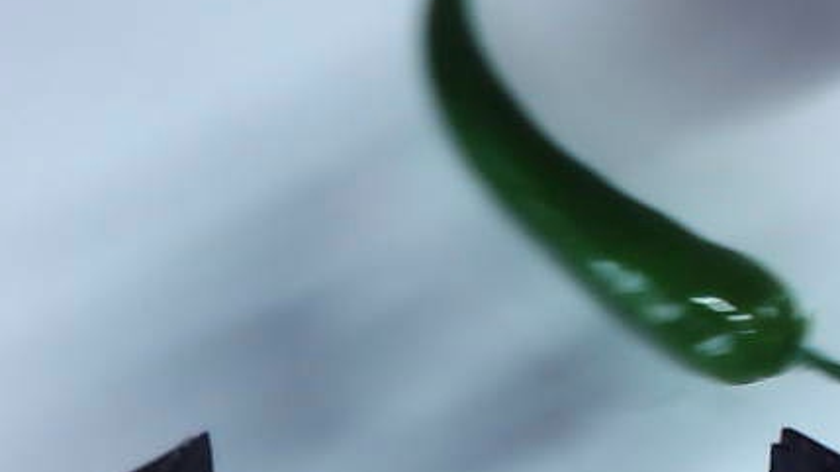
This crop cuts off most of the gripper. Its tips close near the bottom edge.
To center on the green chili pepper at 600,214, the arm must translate right.
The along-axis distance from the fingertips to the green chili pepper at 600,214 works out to 10.0 centimetres.
